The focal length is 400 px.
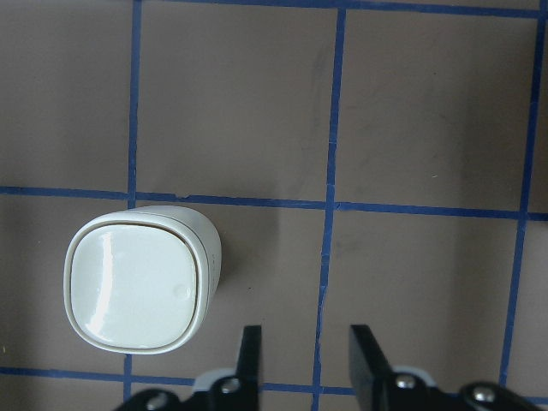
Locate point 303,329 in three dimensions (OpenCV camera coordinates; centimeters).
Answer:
(3.1, 16.1, 50.2)

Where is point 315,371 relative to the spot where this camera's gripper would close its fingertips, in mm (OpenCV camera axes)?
(36, 156, 348)

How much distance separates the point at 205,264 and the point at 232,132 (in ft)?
0.601

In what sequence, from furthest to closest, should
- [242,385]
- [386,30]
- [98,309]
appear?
[386,30] → [98,309] → [242,385]

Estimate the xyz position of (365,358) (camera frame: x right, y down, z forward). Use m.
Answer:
(0.027, 0.050, 0.126)

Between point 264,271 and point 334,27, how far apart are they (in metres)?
0.306

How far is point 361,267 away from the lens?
1.620 feet

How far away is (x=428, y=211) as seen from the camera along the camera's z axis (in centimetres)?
48.5

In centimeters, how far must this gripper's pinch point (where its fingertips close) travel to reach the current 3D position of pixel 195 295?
22.0

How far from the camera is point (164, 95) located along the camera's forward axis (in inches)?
18.73

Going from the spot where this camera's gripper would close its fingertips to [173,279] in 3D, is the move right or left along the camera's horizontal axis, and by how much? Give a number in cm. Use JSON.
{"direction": "left", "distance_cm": 10.6}

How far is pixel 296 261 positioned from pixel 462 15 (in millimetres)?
352

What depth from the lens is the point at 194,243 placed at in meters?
0.359

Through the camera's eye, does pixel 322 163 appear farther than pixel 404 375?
Yes

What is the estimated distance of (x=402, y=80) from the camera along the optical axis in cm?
47.1

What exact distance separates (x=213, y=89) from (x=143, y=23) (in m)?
0.112

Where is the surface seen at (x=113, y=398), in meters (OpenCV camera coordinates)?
(-0.216, 0.256, 0.515)

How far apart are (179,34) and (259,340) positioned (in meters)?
0.424

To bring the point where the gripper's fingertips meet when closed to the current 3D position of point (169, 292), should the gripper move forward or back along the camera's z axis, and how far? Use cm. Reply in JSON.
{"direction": "forward", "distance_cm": 19.9}

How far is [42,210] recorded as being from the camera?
0.492 m

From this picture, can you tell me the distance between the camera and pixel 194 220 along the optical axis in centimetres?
41.4

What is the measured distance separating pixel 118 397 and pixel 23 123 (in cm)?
36.7

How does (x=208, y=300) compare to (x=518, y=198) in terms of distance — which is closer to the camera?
(x=208, y=300)

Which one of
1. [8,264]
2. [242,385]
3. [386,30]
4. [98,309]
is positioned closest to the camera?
[242,385]

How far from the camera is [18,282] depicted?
50.2 centimetres

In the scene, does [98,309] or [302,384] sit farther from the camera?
[302,384]

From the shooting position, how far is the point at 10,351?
1.680ft
